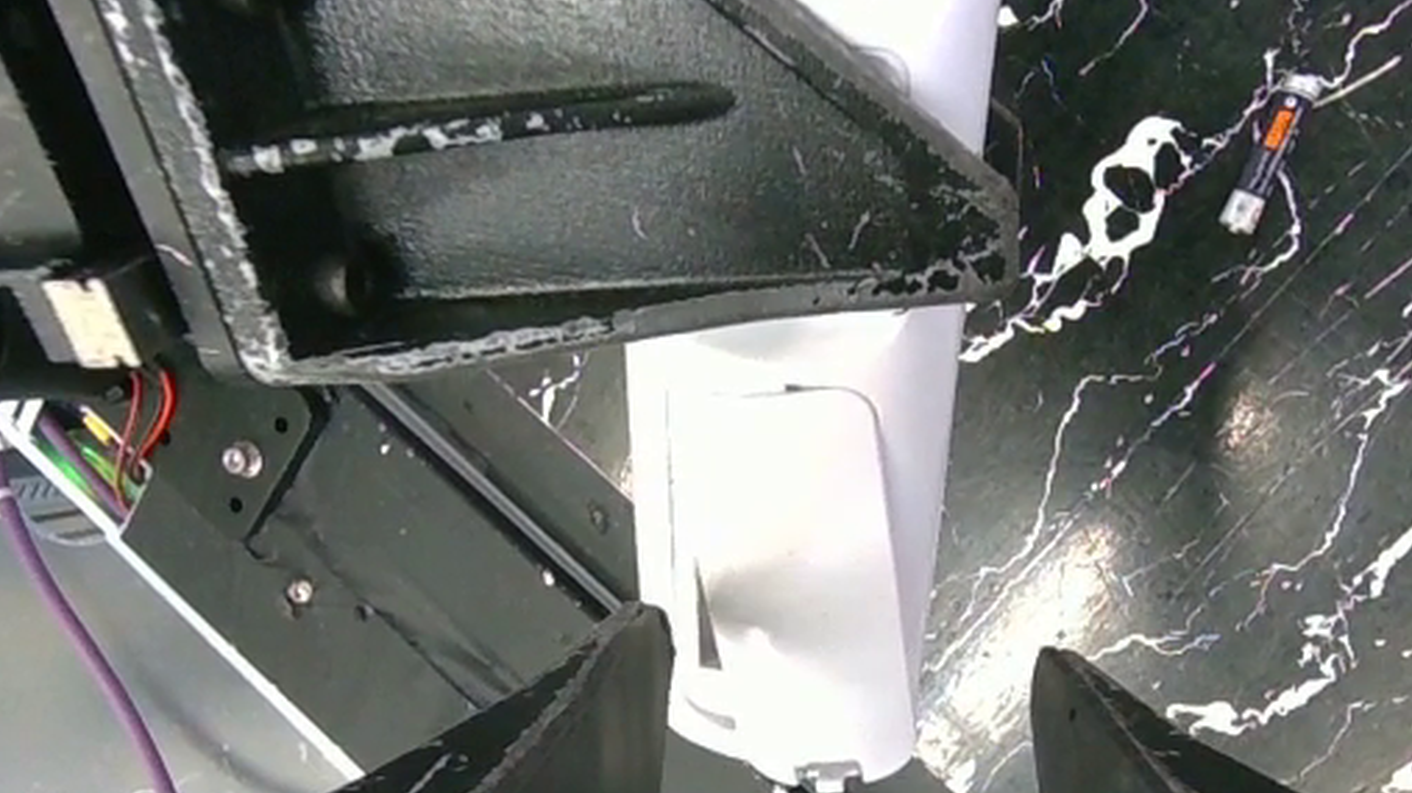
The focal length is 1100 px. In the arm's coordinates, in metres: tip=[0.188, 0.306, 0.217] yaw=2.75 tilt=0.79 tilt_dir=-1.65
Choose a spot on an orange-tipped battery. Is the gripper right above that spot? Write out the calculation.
Orange-tipped battery: pixel (1263, 154)
Spot straight below the gripper: (851, 668)
Gap right in the picture ≈ 0.061 m
Gap up in the picture ≈ 0.104 m
Picture right, in the arm's axes = (cos(yaw), sin(yaw)) = (cos(2.75), sin(2.75)) = (-0.924, 0.382)
Picture up, in the arm's axes = (-sin(yaw), cos(yaw)) = (-0.382, -0.924)
Move = gap right × picture right + gap up × picture up = 0.061 × (-0.924, 0.382) + 0.104 × (-0.382, -0.924) = (-0.096, -0.073) m
Target = tip + move = (0.188, 0.306) + (-0.096, -0.073) = (0.092, 0.233) m
Distance to move = √((-0.096)² + (-0.073)²) = 0.121 m
Lined up (within 0.02 m)? 0.121 ≥ 0.02, so no
